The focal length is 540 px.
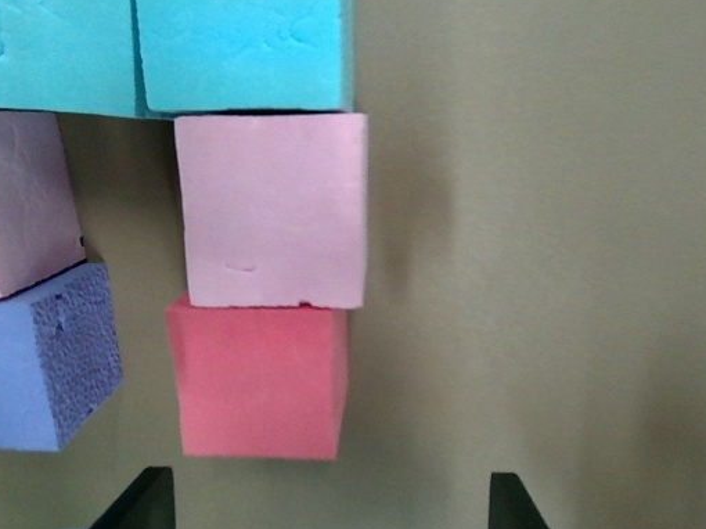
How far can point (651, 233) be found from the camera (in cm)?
22.8

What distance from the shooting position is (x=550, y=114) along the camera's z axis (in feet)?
0.718

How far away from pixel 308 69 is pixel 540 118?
4.15 inches

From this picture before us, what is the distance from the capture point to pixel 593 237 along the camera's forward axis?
23.0 centimetres

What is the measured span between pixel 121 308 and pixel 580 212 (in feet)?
0.687

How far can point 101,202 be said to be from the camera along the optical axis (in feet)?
0.777

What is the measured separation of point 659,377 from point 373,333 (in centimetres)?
13.6

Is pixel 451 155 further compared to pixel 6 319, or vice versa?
pixel 451 155

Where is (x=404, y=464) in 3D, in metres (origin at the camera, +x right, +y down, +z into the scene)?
(0.026, 0.100, 0.262)

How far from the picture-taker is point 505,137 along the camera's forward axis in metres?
0.222

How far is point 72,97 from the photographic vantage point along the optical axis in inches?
6.69

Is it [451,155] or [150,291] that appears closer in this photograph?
[451,155]

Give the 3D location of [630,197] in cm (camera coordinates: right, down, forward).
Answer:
(11.7, -2.8, 22.5)

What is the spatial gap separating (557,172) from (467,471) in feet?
0.490

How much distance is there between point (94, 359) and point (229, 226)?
104mm

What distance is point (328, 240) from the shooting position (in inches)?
6.96

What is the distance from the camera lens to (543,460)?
25.8cm

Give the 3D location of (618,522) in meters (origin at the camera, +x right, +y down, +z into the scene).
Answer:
(0.137, 0.133, 0.264)

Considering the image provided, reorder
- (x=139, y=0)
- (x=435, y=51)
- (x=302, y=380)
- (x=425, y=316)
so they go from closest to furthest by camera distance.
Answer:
(x=139, y=0) → (x=302, y=380) → (x=435, y=51) → (x=425, y=316)

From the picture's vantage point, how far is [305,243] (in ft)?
0.582

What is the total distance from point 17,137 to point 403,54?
14.9 cm

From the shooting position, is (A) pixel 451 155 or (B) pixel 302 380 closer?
(B) pixel 302 380

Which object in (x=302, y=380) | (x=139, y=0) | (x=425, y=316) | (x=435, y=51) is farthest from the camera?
(x=425, y=316)
